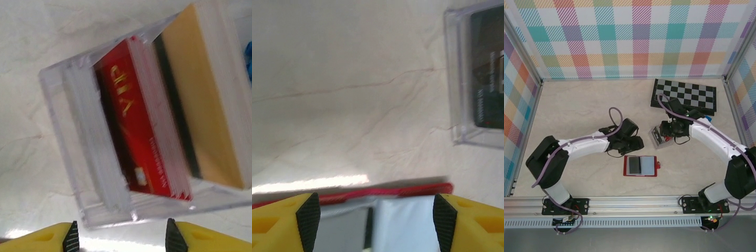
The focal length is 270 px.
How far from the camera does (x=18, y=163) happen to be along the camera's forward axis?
21.7cm

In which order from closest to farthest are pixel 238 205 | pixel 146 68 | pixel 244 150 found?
pixel 244 150, pixel 146 68, pixel 238 205

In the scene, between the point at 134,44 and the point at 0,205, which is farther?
the point at 0,205

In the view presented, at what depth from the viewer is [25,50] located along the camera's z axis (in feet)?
0.692

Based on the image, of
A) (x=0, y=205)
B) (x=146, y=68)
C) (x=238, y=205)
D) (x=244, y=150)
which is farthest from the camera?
(x=0, y=205)

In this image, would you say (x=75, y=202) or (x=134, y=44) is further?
(x=75, y=202)

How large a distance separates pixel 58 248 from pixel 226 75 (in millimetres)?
94

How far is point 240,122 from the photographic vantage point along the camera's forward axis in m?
0.118

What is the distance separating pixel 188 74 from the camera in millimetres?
129

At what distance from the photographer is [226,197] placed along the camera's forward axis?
0.651 feet

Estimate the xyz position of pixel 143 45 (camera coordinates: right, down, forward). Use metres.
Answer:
(0.009, -0.040, 0.138)

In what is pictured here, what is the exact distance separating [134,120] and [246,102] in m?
0.054

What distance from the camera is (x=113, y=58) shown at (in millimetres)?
146

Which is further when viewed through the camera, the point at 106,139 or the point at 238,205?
the point at 238,205

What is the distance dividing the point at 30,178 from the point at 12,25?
122 millimetres

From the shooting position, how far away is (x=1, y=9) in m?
0.212

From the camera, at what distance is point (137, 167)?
151 mm

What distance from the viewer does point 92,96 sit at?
0.153 m

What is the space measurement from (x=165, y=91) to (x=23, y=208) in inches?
6.08

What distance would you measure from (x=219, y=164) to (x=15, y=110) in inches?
6.34

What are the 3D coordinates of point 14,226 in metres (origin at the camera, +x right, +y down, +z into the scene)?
(-0.093, 0.084, 0.220)

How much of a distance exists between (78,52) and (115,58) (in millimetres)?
71

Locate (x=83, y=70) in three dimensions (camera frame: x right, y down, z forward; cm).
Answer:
(-2.4, -3.1, 15.3)
